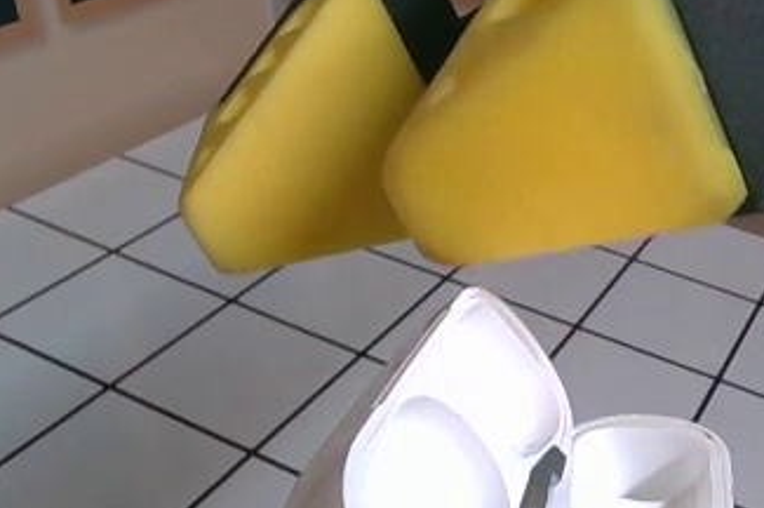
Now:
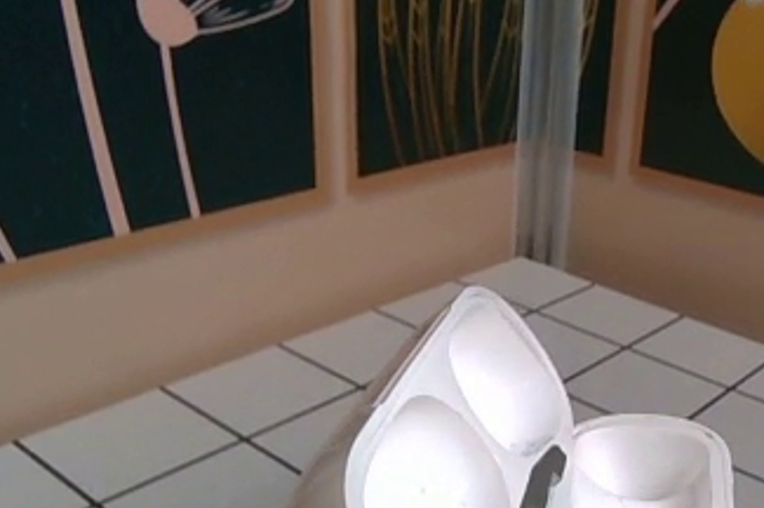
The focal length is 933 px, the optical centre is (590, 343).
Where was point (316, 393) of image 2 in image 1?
[63, 264]
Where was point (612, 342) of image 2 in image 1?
hidden
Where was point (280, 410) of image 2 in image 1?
[21, 287]
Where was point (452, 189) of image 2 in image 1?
[191, 7]
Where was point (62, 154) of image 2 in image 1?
out of view
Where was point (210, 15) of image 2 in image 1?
out of view
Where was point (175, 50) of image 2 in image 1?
out of view
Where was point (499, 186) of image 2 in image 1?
out of view
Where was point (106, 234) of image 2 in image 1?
out of view
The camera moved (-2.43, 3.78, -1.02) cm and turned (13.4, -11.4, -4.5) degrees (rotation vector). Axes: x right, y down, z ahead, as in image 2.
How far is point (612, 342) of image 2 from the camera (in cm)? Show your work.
Same point in image 1: hidden, so can't triangulate
Depth ~ 78.8 cm
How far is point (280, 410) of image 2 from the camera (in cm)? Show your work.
Same point in image 1: (21, 287)
Lens distortion: small
Corrected for the turn = (21, 287) rotated by (-13.4, 11.4, 4.5) degrees = (245, 468)
Disparity in y = 468 - 410 = 58 px
Pixels from centre = 468 - 343 = 125 px
Depth = (focal length * move down - pixels from centre * move ahead) / disparity = (933 * 3.78 - 125 * (-1.02)) / 58 = (3526.74 - (-127.5)) / 58 = 3654.24 / 58 = 63.0 cm
